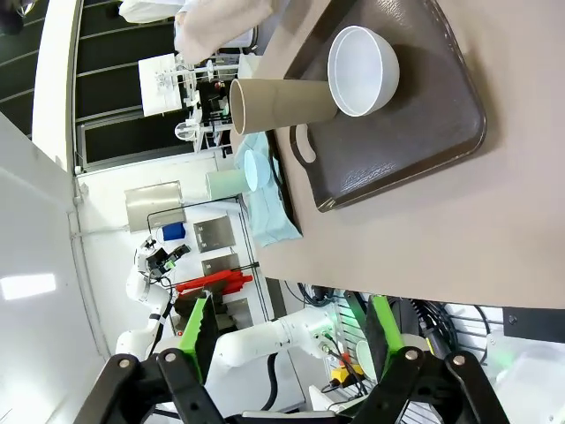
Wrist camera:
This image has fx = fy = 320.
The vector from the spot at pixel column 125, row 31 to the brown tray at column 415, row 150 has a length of 558.0cm.
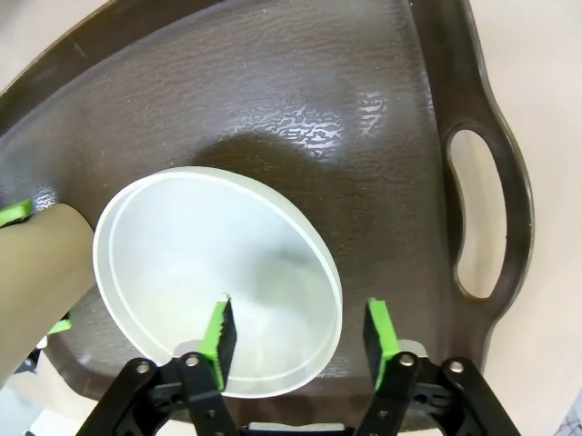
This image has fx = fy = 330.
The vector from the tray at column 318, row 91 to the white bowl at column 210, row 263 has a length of 10.4cm.
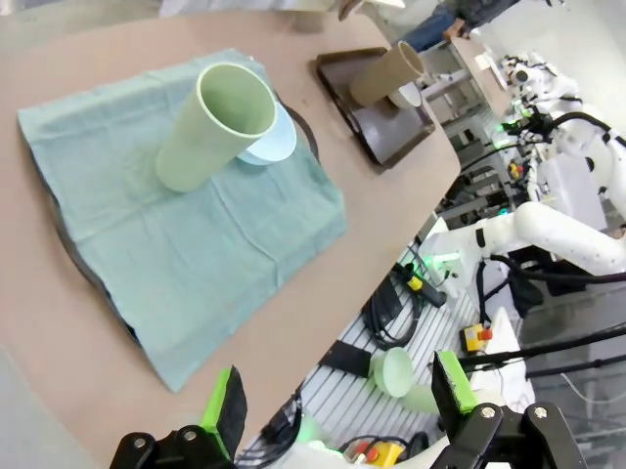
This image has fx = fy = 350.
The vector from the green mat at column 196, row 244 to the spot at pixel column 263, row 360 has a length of 17.2cm.
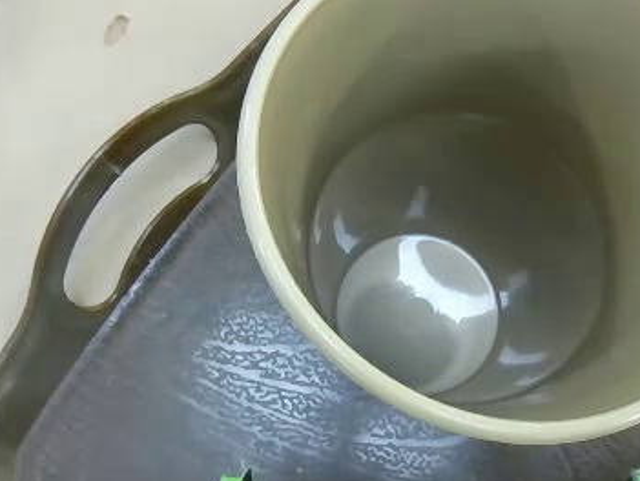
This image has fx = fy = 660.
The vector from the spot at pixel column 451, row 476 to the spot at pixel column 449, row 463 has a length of 0.5cm.
